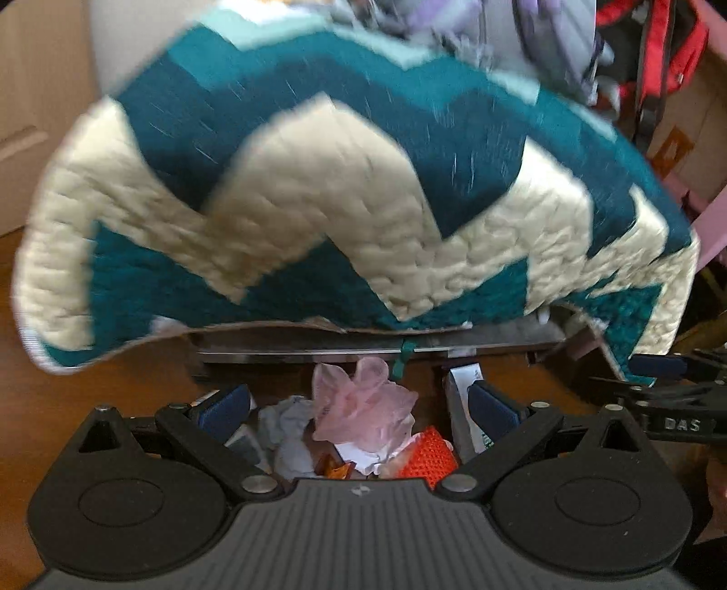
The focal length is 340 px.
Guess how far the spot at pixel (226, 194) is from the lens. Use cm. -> 15.4
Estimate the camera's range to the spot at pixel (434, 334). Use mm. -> 420
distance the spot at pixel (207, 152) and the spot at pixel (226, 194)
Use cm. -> 2.4
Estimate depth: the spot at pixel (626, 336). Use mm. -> 355
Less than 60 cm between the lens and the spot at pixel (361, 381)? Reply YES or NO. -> YES.
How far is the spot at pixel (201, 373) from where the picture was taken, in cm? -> 40.5
